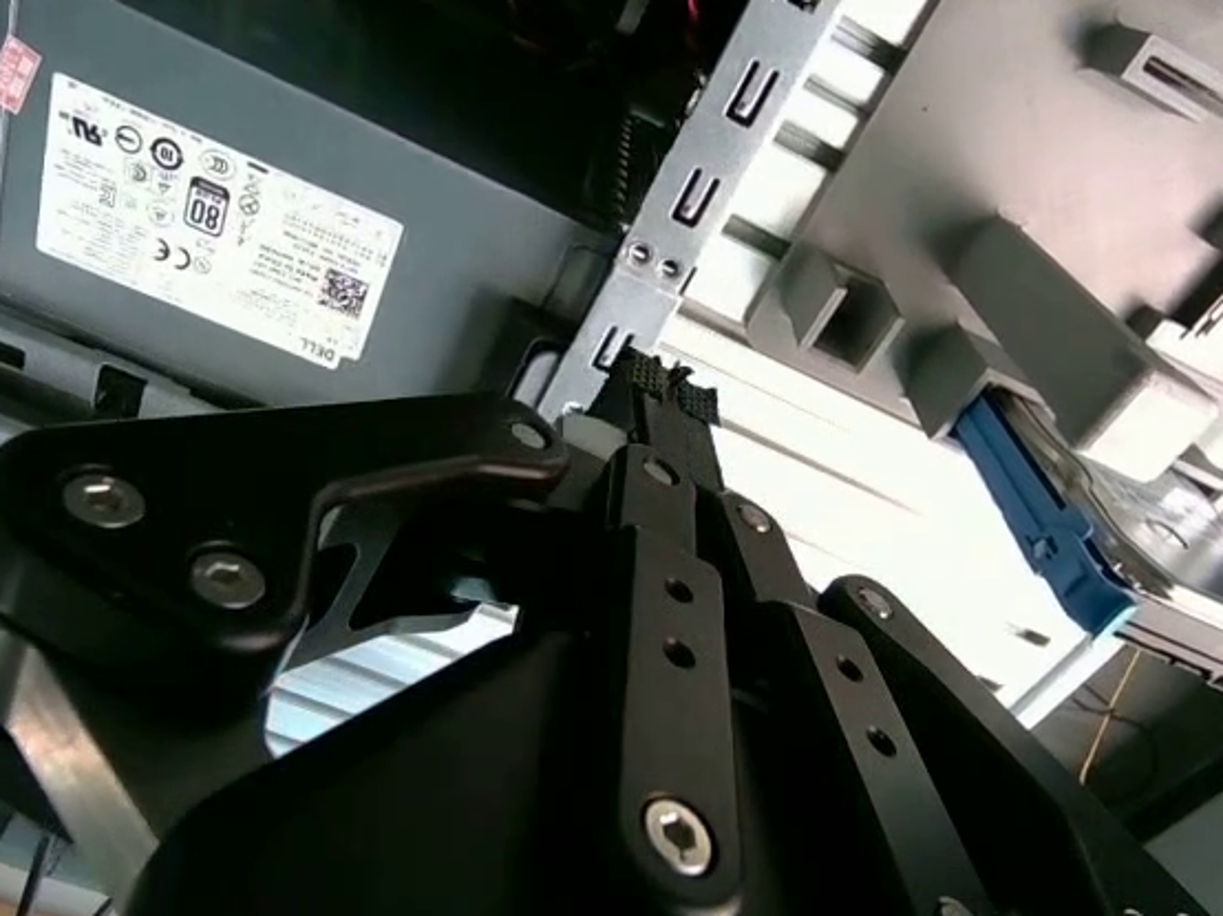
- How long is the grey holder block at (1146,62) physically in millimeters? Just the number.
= 42
